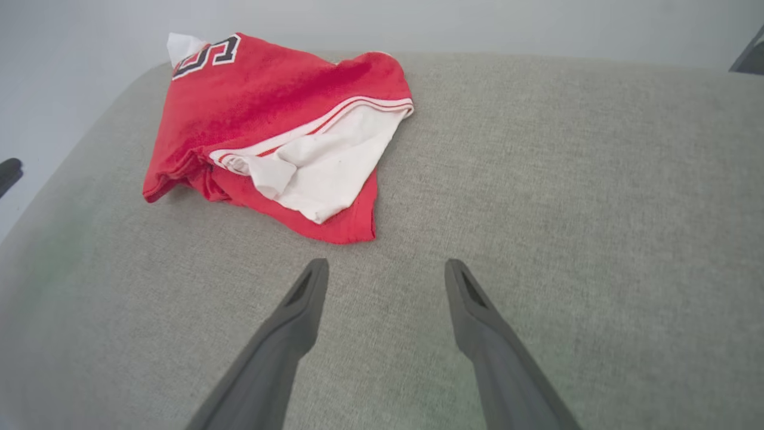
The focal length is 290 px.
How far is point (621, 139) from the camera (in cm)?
19.4
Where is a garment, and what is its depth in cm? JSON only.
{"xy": [282, 118], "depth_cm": 24.3}
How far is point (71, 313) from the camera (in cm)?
26.5
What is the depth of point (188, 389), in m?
0.20
